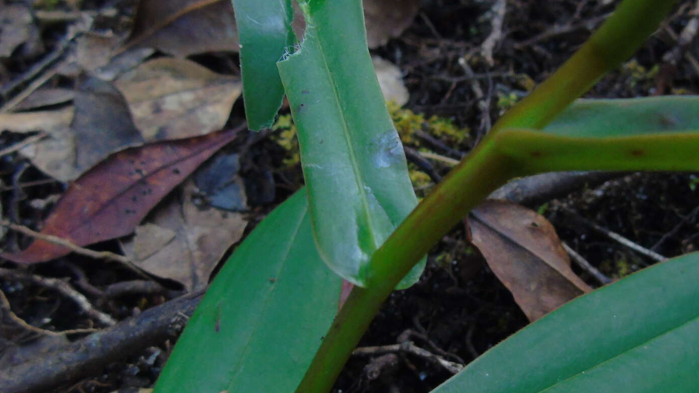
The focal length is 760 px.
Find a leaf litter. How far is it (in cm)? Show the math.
Position in the image: (119, 193)
Edges: (7, 259), (233, 131)
Apparent span = √((233 - 7)² + (259 - 131)²) = 260 px
True span ≈ 8.2 cm
Distance = focal length · true span / apparent span = 760 · 8.2 / 260 = 24.0 cm
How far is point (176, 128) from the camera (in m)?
0.259
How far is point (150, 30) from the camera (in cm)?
28.3
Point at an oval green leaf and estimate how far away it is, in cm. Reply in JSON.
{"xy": [593, 364], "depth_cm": 16.1}
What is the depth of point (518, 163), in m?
0.121
